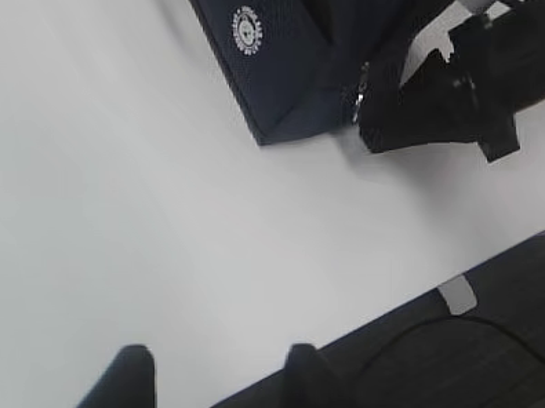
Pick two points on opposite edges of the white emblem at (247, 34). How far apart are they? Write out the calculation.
Real span ≈ 3.7 cm
Endpoints: (247, 6), (247, 55)
Span in pixels = 55 - 6 = 49 px
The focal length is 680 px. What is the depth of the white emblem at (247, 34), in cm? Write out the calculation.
Distance from the camera = focal length * real span / span in pixels = 680 * 3.7 / 49 = 51.3 cm
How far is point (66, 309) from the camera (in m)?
0.48
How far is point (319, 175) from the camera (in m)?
0.55
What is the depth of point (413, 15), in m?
0.44
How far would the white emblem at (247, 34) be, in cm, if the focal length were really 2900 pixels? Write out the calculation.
Distance from the camera = focal length * real span / span in pixels = 2900 * 3.7 / 49 = 219.0 cm
